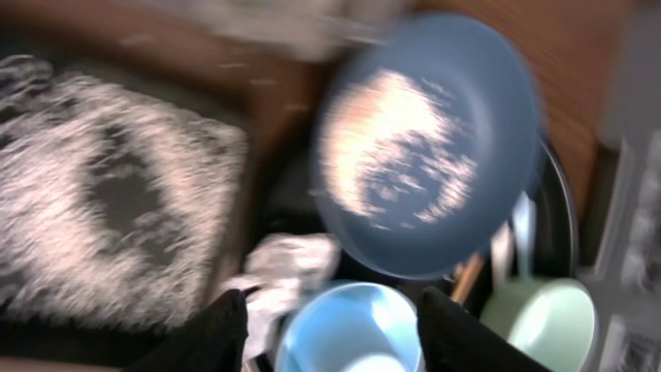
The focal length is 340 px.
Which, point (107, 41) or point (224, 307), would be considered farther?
point (107, 41)

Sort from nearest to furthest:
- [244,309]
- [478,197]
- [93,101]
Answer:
1. [244,309]
2. [93,101]
3. [478,197]

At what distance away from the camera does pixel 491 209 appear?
1.000 feet

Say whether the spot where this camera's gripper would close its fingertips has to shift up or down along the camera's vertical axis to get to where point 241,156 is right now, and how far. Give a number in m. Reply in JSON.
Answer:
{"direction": "up", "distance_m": 0.058}

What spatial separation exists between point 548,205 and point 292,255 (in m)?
0.291

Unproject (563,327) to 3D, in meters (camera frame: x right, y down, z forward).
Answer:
(0.244, 0.147, 0.352)

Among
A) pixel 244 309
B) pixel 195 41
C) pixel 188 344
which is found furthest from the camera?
pixel 195 41

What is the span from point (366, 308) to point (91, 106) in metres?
0.246

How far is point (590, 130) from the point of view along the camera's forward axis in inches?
15.20

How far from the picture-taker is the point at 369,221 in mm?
293

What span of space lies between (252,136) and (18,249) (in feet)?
0.567

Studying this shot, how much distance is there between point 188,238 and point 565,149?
399mm

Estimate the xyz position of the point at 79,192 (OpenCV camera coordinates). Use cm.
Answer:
(-17.5, 0.3, 22.9)

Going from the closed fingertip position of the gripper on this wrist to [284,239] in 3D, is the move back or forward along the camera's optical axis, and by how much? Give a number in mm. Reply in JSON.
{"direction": "forward", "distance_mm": 158}

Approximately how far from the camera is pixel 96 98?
229mm

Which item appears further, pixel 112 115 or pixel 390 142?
pixel 390 142

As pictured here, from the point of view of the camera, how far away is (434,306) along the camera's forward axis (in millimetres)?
82

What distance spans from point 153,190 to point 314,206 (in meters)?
0.122

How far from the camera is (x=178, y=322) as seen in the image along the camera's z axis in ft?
0.839

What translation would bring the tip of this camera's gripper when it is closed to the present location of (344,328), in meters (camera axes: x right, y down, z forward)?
(0.009, 0.067, 0.146)

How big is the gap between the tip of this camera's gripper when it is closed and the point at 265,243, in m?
0.165

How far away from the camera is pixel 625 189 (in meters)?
0.355

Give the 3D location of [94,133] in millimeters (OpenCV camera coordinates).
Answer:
(-165, -37, 230)

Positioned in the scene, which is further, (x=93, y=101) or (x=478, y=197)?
(x=478, y=197)

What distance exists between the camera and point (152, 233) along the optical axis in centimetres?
24.6

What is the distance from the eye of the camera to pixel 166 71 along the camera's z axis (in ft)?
0.801

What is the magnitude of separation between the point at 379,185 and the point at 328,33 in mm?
133
